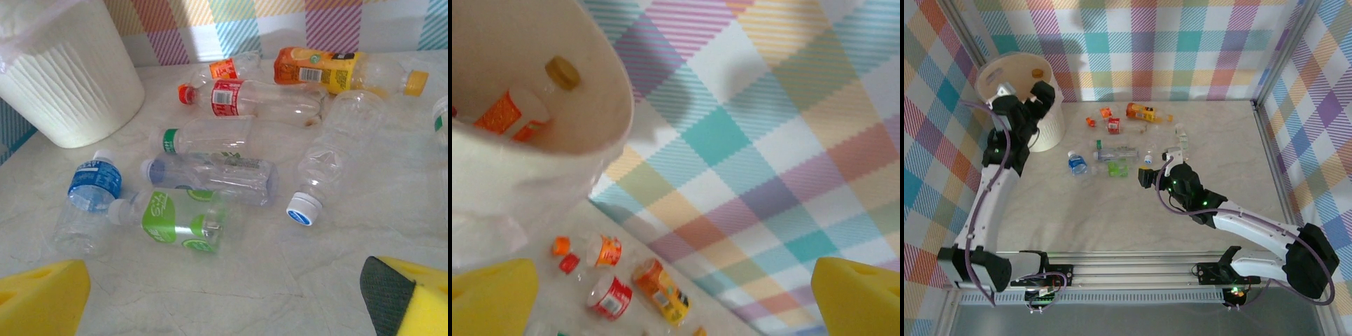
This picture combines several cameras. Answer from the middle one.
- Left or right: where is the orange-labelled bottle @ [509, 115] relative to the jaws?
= left
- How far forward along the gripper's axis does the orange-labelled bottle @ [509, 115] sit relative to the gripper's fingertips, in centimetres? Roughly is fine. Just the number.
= 26
